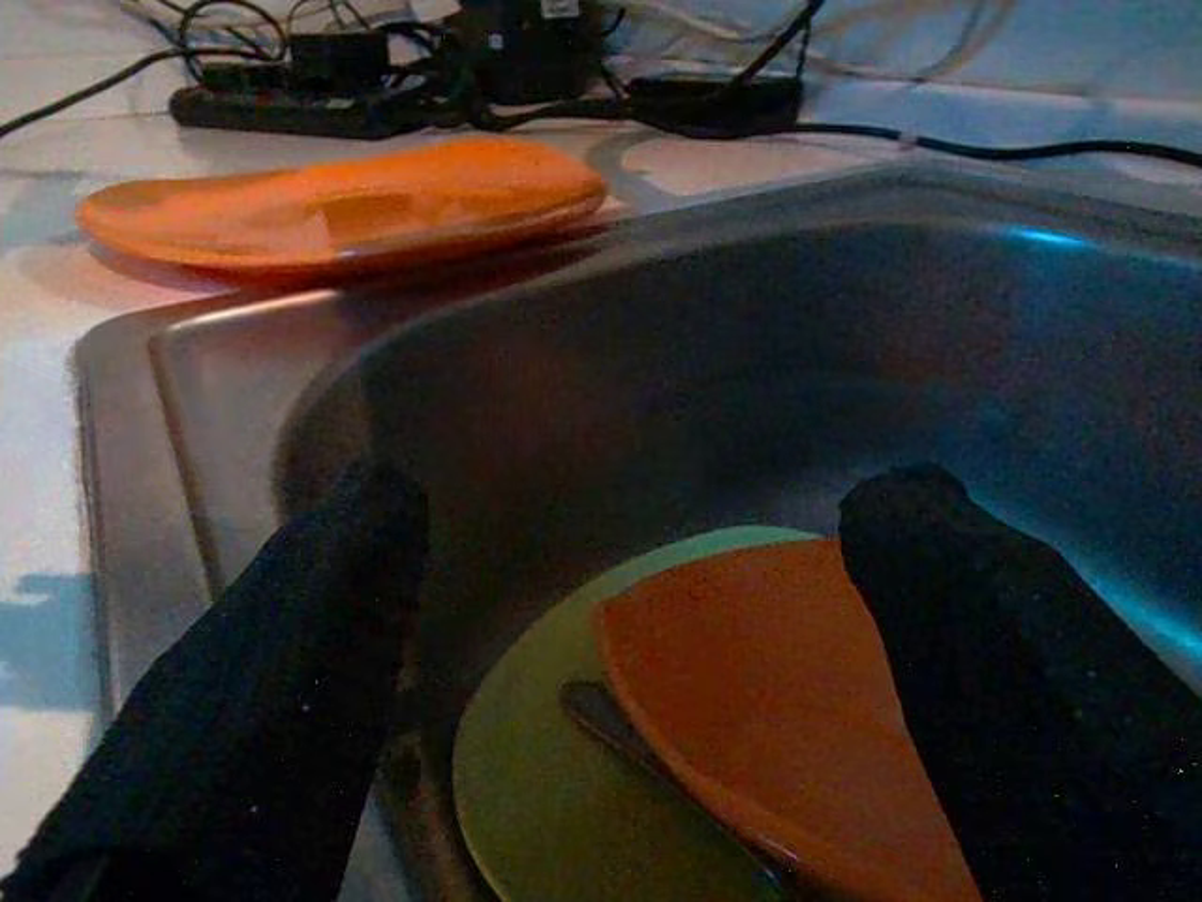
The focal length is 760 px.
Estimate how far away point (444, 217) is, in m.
0.350
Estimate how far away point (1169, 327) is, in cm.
28.3
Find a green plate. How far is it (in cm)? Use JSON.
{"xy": [566, 792], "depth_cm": 27.6}
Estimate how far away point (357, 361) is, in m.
0.249
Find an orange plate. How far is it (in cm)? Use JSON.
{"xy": [350, 200], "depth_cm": 38.0}
